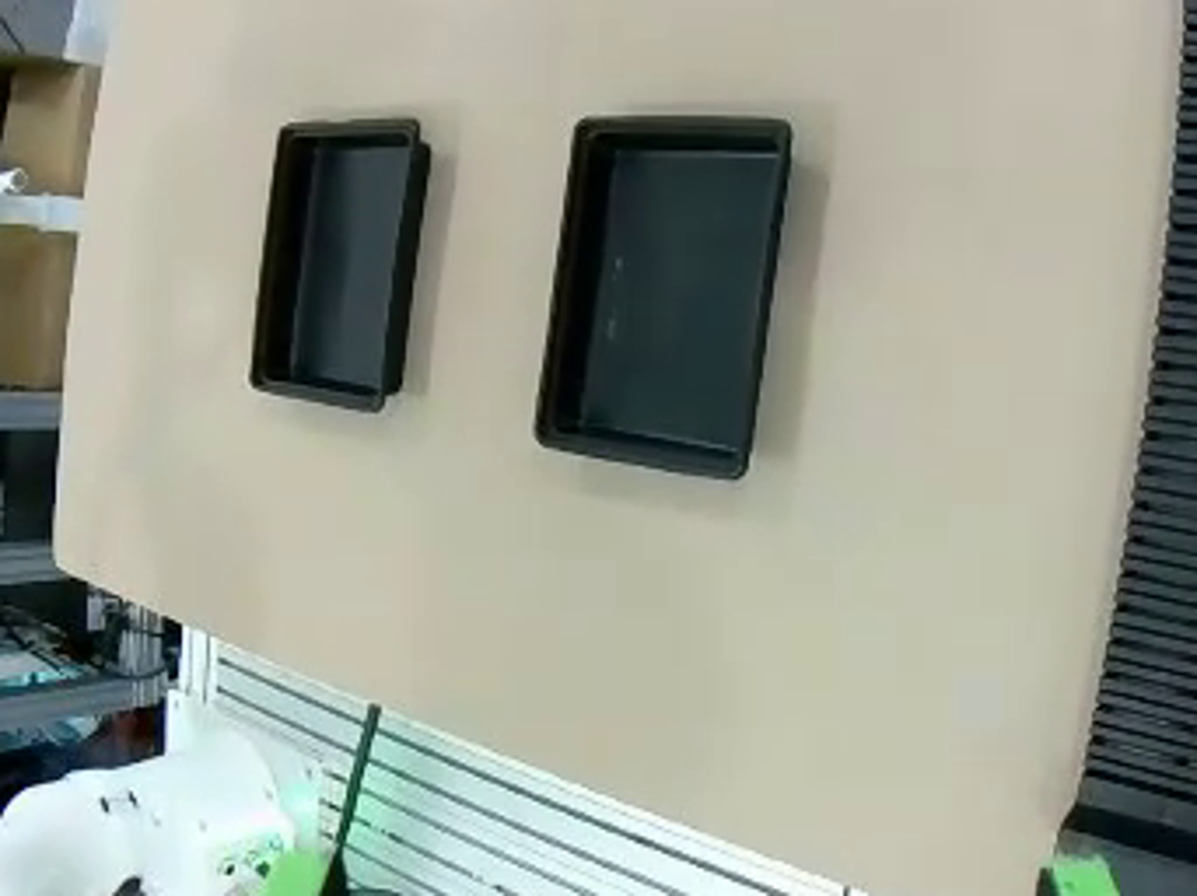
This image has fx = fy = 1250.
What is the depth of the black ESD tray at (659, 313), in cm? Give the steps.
Real size ≈ 19.1 cm
Edge pixels: (640, 464), (686, 121)
Size in pixels = √((686 − 640)² + (464 − 121)²) = 346 px
Depth = focal length × real size / size in pixels = 1250 × 19.1 / 346 = 69.0 cm
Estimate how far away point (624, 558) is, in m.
0.723
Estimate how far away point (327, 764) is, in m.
1.079
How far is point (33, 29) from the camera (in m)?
2.691
